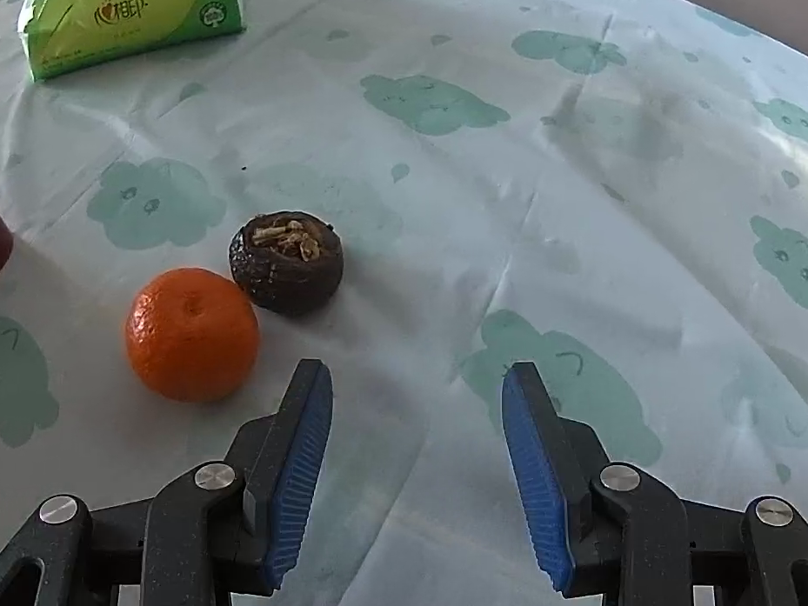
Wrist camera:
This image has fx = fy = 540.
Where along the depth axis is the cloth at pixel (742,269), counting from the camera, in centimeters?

Around 18.4 centimeters.

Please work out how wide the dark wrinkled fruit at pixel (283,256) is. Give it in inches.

1.4 inches

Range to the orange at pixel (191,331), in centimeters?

Around 12.8 centimeters.

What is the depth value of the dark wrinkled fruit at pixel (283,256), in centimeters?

15.5 centimeters from the camera.

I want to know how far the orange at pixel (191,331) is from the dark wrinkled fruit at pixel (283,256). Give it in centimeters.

Straight line: 3.8 centimeters.

